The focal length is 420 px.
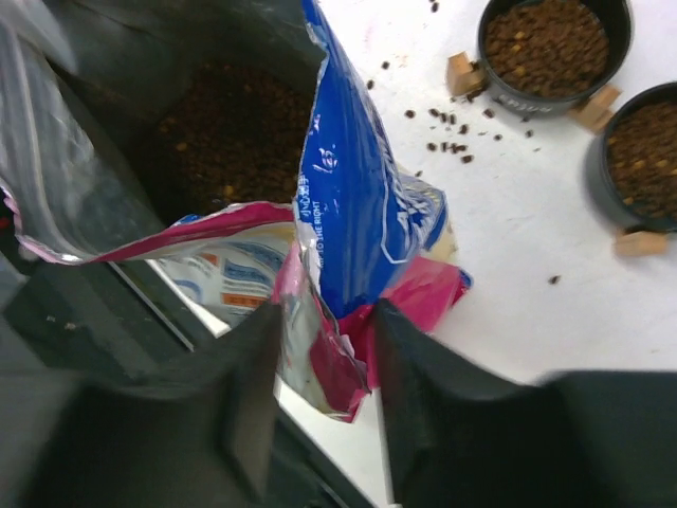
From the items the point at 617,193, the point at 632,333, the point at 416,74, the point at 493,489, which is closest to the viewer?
the point at 493,489

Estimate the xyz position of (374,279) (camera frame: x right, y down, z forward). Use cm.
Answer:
(1.2, 0.9, 13.3)

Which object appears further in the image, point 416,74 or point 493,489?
point 416,74

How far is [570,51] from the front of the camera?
1.167ft

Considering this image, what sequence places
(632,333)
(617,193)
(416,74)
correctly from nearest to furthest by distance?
(617,193) < (632,333) < (416,74)

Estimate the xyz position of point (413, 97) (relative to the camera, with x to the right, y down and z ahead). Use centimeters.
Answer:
(7.9, -15.9, 42.8)

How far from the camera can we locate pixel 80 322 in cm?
47.4

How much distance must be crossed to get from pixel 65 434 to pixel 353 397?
0.124 m

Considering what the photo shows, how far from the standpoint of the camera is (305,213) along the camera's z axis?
0.112 meters

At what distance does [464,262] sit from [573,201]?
11.6 cm

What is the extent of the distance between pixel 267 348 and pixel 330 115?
0.064m

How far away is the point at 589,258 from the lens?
14.98 inches

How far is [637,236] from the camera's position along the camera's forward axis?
0.338m

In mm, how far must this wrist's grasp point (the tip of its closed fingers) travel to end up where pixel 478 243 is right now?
289

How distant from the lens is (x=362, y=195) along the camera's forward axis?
122 mm

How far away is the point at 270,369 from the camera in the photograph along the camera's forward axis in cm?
11.7

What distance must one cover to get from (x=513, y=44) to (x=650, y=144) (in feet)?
0.470

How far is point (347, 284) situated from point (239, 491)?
60mm

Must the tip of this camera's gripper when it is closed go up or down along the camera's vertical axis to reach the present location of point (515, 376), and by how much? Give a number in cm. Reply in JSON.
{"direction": "down", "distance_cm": 9.5}

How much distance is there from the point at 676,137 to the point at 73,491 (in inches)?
17.78

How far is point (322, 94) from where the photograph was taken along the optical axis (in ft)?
0.364

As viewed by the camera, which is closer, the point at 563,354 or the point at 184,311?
the point at 563,354

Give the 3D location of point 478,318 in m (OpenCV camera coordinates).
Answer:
(0.135, 0.062, 0.393)

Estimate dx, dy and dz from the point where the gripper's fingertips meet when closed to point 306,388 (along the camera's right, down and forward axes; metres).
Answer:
(-0.008, 0.032, 0.007)

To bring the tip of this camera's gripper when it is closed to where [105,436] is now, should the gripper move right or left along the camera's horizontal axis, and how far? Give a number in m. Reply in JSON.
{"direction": "left", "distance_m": 0.019}

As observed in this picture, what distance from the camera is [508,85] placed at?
0.366 m
